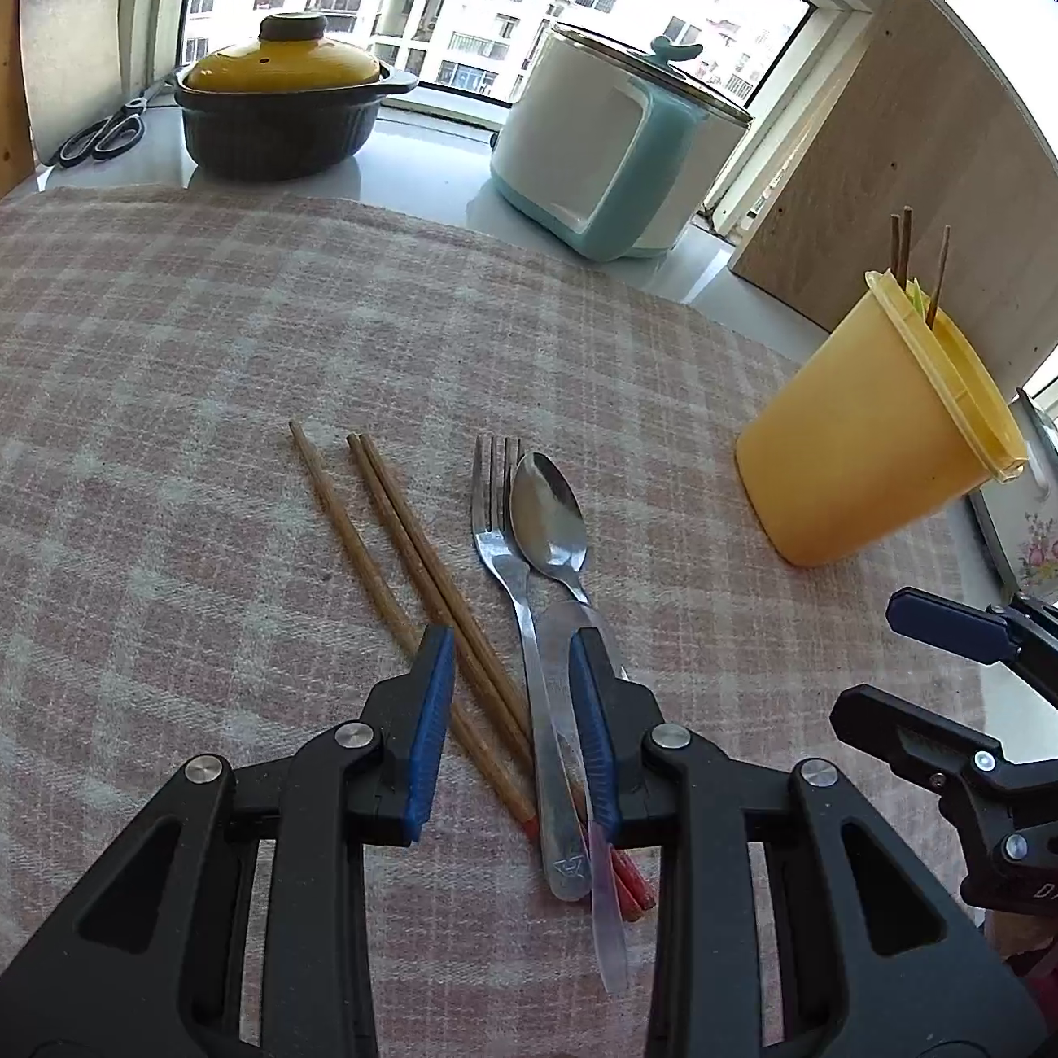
Q: What's the real length of the steel spoon at (552, 522), longest dimension (mm)? Reply in plain English.
A: Approximately 57 millimetres.
Q: Say how far the steel spoon at (552, 522) is from the steel fork at (497, 530). Measure in mm. Reply in plain English.
A: About 22 millimetres, straight-line.
Q: please estimate depth for the checked cloth at (139, 408)
Measure in mm. Reply in plain English.
A: Close to 171 millimetres.
